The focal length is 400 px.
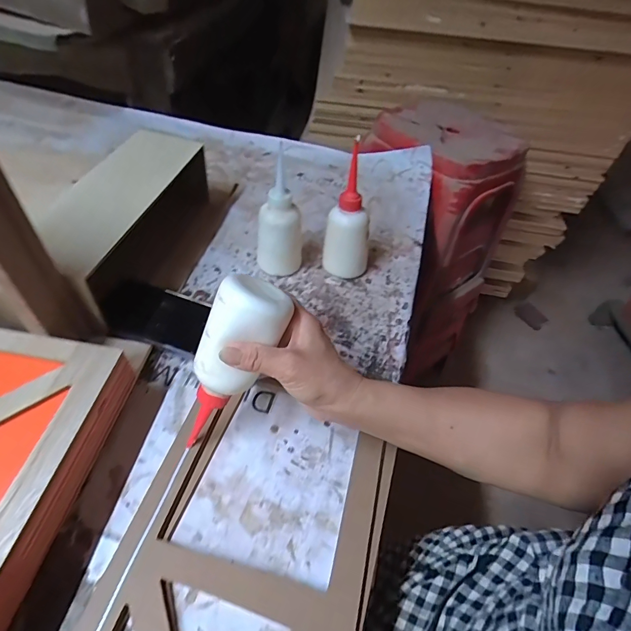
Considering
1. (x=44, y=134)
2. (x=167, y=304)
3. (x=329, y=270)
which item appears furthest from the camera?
(x=44, y=134)

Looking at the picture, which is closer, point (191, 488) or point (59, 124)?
point (191, 488)

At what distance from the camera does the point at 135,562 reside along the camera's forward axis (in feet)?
1.031

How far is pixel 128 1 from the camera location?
830 mm

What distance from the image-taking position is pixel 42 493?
0.963 ft

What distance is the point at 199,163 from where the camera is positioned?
1.985 feet

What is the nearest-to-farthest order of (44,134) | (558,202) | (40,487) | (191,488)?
(40,487), (191,488), (44,134), (558,202)

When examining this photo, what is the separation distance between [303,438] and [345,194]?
0.302 metres

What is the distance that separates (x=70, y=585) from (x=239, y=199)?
1.848 ft

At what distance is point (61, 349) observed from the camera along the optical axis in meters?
0.373

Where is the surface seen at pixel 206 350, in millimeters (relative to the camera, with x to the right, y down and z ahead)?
(-89, 28, 323)

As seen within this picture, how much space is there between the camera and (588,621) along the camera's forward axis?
18.0 cm

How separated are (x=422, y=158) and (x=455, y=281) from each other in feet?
1.101

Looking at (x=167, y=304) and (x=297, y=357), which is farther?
(x=167, y=304)

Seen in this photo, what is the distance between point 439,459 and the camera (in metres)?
0.349

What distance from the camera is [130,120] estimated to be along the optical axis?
84.1 centimetres

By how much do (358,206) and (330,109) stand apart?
0.660 metres

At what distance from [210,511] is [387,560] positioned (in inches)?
8.61

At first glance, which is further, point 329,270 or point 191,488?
point 329,270

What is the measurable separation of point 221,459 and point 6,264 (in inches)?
9.75

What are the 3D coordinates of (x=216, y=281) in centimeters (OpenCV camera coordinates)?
(-13.6, -4.6, 54.8)

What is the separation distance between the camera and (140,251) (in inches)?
20.21

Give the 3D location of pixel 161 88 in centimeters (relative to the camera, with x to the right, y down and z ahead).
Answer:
(-36.4, -53.8, 94.3)
